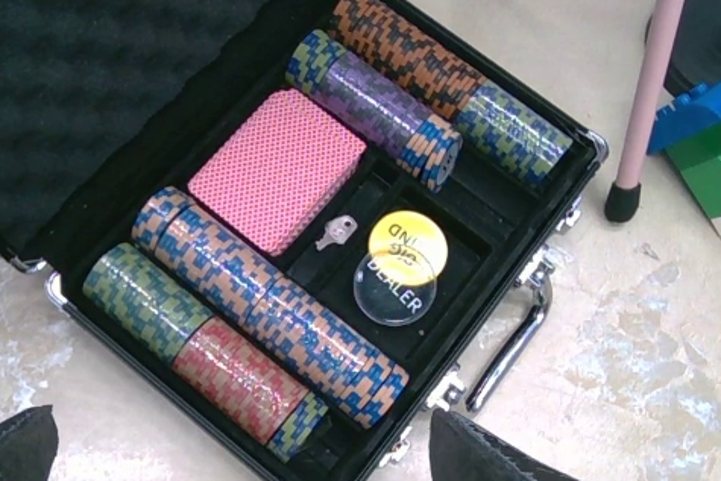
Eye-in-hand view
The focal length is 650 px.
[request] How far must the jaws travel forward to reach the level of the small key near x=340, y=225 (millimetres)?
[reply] 237 millimetres.
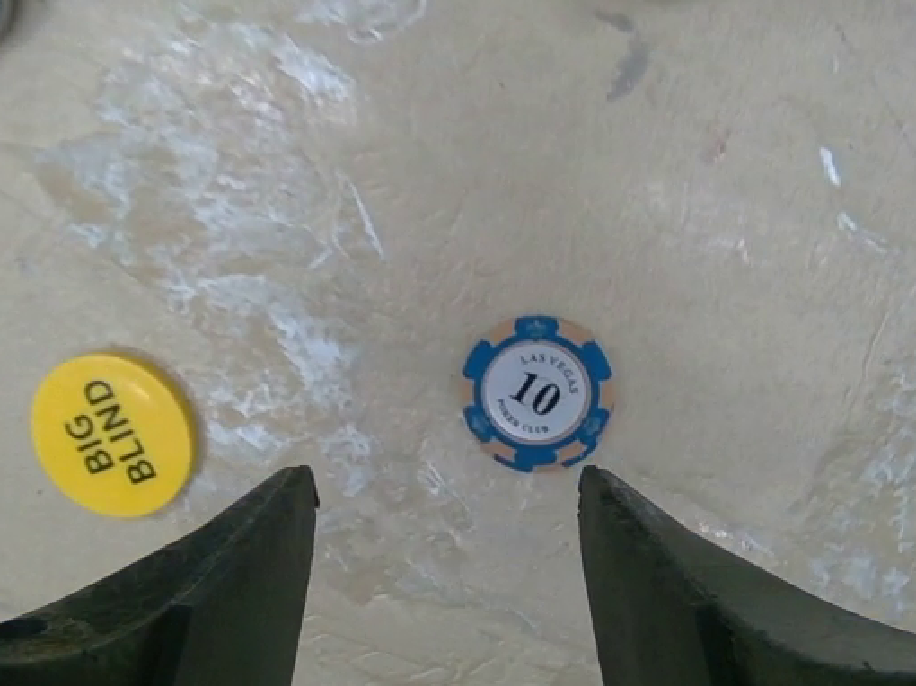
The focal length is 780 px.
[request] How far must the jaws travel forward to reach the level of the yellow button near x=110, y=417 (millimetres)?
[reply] 66 millimetres.
